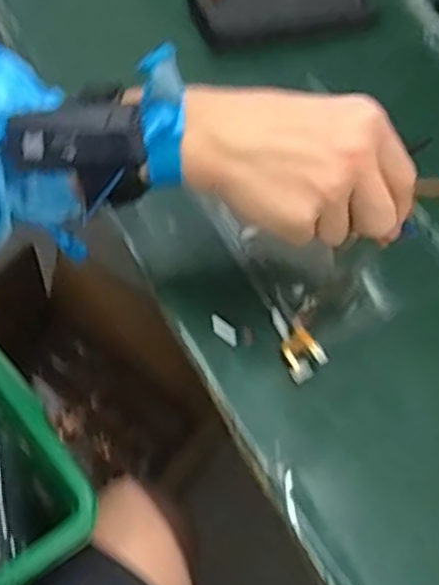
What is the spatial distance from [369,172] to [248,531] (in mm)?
726

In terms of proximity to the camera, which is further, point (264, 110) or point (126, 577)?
point (126, 577)

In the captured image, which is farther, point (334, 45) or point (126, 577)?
point (334, 45)

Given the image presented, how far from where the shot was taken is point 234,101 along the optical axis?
0.40 m

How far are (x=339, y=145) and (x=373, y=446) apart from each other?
0.599ft

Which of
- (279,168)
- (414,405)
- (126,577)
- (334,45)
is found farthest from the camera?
(334,45)

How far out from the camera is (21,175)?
1.209 ft

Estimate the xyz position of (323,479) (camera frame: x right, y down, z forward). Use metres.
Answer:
(0.059, 0.110, 0.420)

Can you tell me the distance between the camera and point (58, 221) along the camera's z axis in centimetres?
39.7

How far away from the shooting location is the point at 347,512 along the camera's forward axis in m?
0.41

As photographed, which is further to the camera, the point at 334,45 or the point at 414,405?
the point at 334,45

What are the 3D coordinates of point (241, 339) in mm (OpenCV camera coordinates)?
(13, 31, 458)

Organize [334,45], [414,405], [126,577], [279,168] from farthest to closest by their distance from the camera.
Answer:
[334,45]
[126,577]
[414,405]
[279,168]

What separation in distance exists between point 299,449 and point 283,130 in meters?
0.19

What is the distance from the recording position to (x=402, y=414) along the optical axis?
1.456 feet

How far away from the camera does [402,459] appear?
433mm

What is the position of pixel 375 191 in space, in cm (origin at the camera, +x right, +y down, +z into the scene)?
(8.3, -5.5, 39.1)

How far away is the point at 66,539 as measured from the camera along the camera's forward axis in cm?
51.9

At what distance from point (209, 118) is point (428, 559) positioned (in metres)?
0.28

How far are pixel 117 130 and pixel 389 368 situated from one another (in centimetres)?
24.0

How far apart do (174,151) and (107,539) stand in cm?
32.9

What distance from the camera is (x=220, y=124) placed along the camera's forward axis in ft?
1.27

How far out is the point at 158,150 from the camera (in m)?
0.38
